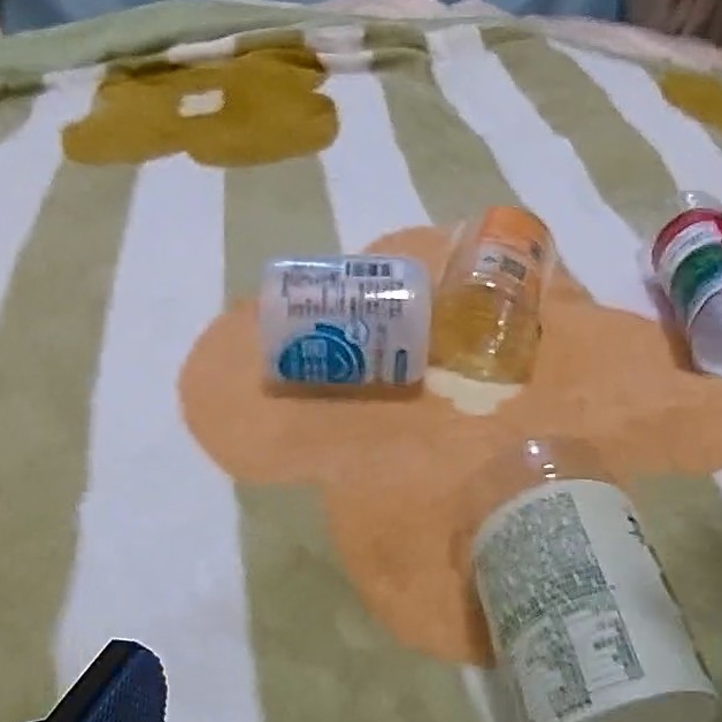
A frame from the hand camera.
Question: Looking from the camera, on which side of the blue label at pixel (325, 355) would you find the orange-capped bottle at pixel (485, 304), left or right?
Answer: right

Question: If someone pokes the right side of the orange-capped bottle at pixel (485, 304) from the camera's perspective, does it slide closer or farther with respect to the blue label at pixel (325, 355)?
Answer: closer

